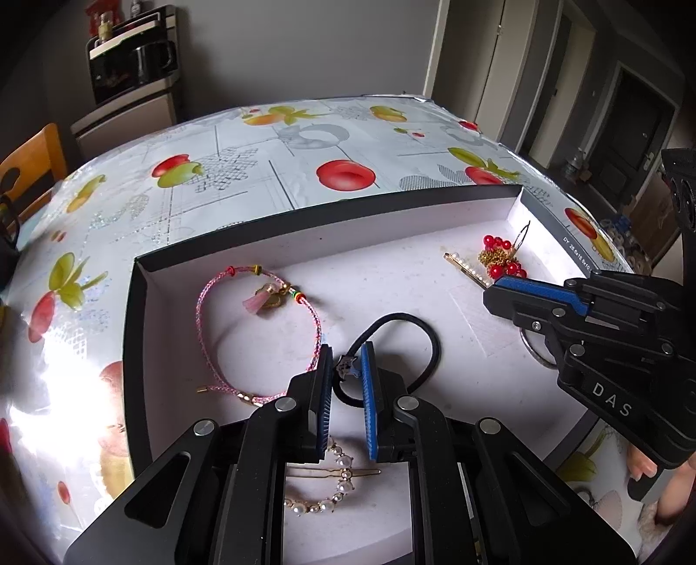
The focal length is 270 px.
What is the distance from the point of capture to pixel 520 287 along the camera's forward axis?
0.127 meters

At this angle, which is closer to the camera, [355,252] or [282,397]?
[282,397]

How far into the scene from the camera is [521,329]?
0.145 m

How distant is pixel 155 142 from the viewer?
29.0 centimetres

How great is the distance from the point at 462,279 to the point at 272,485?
6.30 inches

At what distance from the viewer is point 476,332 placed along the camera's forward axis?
145 millimetres

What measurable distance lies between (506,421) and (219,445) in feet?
0.445

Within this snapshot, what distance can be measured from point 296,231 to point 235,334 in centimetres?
6.6

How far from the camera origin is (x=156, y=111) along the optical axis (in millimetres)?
546

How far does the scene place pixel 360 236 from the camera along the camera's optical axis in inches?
6.60

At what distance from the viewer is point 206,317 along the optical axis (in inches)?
5.42

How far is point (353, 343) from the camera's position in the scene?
133 mm

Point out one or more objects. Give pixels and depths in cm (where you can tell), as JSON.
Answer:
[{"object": "pearl bar pin", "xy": [468, 270], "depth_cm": 17.1}, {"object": "metal ring", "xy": [536, 354]}, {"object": "black hair tie", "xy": [417, 343]}, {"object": "pearl ring hair clip", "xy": [330, 483]}, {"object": "shallow white tray", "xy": [330, 226], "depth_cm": 15.3}, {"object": "pink cord bracelet", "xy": [260, 334]}]

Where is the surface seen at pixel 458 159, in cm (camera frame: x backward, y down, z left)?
(-28.6, -15.9, -13.6)

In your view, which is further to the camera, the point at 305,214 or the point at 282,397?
the point at 305,214

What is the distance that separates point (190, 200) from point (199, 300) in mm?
124

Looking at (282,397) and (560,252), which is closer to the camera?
(282,397)

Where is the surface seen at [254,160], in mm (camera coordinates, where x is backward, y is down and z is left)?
(-247, -134, 99)
